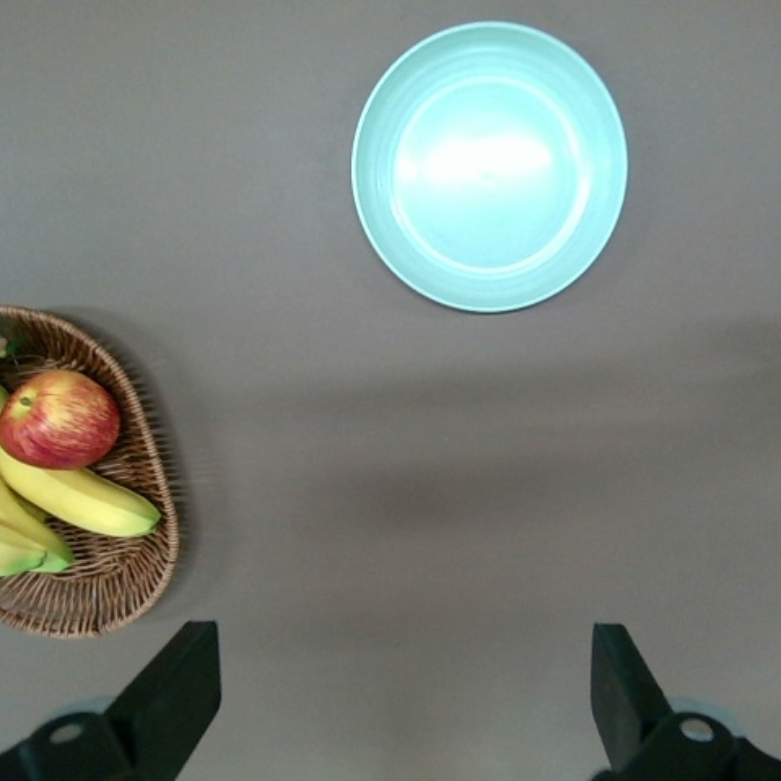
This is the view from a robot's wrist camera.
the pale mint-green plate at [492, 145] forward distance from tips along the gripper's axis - 12.6 inches
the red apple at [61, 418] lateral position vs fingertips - left 10.4 inches
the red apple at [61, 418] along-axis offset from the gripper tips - 11.1 inches
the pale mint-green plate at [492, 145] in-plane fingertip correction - right 1.7 inches, up 8.7 inches
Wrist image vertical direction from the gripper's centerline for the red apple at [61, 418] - up
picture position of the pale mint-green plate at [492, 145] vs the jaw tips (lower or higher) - higher
